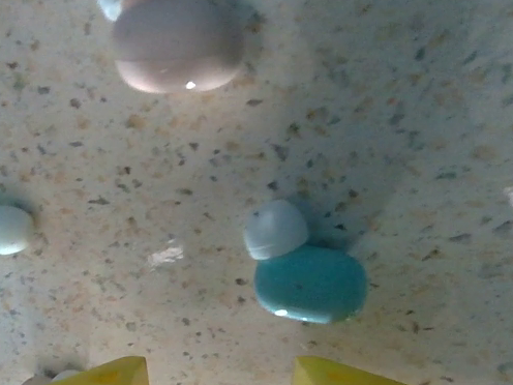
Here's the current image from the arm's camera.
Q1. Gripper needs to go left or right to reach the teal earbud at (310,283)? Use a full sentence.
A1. The teal earbud at (310,283) lies to the gripper's right.

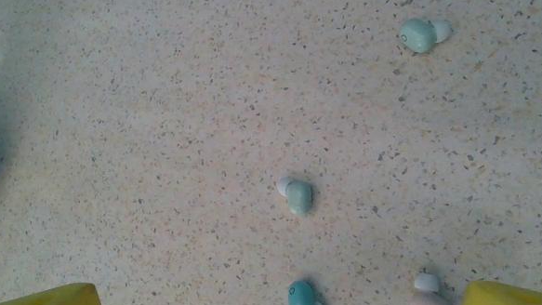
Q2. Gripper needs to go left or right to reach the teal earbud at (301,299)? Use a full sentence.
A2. The teal earbud at (301,299) lies to the gripper's right.

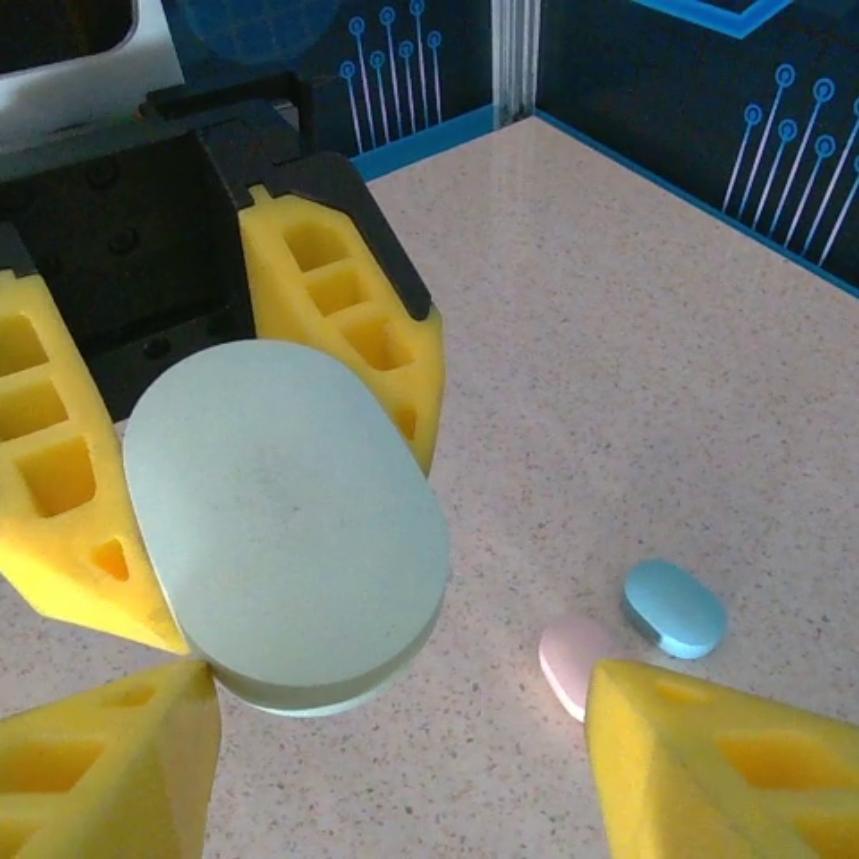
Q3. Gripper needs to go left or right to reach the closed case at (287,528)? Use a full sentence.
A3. The closed case at (287,528) lies to the gripper's left.

